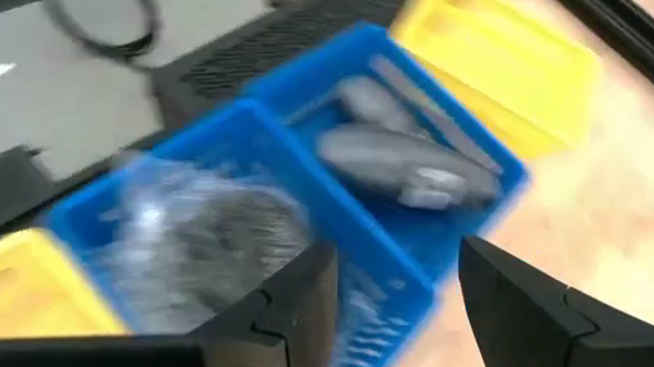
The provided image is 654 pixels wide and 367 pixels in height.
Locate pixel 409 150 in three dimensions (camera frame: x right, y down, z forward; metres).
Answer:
(0.048, -0.019, 0.233)

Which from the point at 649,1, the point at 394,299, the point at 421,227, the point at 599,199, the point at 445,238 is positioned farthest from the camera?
the point at 649,1

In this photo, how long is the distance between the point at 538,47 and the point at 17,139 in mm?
1219

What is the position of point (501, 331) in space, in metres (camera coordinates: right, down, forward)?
(0.035, 0.029, 0.079)

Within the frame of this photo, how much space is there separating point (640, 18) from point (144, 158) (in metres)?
0.544

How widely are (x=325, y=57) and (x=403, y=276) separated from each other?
14.3cm

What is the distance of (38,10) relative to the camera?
1268mm

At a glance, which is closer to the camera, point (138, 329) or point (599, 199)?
point (138, 329)

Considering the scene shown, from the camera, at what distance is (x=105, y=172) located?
232 mm

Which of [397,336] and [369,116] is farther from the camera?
[369,116]

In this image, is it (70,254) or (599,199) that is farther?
(599,199)

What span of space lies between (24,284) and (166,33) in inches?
50.99

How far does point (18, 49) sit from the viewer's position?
3.932 feet

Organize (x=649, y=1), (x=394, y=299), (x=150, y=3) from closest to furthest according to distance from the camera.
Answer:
1. (x=394, y=299)
2. (x=649, y=1)
3. (x=150, y=3)

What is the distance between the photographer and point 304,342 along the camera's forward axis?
0.070 metres

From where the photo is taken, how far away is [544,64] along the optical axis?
13.83 inches

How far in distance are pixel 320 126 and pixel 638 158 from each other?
310 millimetres

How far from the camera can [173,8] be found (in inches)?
54.13

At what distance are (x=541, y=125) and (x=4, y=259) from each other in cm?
31.0

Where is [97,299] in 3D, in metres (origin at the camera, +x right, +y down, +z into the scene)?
(-0.092, 0.047, 0.172)

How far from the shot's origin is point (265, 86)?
238 mm

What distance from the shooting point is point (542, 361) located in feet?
0.211

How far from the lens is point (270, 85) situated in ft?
0.788
